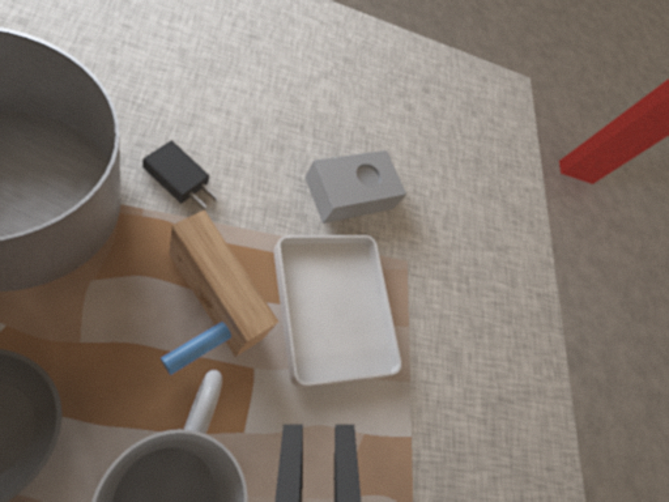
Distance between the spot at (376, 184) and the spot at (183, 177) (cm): 16.9 centimeters
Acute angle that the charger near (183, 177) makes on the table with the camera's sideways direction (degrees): 39°
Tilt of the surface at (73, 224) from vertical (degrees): 1°
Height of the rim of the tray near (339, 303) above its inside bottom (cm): 1.2 centimeters
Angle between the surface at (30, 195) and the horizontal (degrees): 0°
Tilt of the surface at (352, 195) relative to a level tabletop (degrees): 0°
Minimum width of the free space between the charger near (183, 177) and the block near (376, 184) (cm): 8.7 centimeters
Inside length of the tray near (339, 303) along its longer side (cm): 11.8 centimeters
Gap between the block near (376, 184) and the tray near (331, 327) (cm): 1.9 centimeters
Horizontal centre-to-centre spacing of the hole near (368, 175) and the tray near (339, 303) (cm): 12.3 centimeters
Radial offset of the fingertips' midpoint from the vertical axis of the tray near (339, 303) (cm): 14.6 centimeters
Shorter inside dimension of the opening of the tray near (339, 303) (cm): 8.6 centimeters
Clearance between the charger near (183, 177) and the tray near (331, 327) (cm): 6.1 centimeters
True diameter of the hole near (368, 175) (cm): 2.5 centimeters
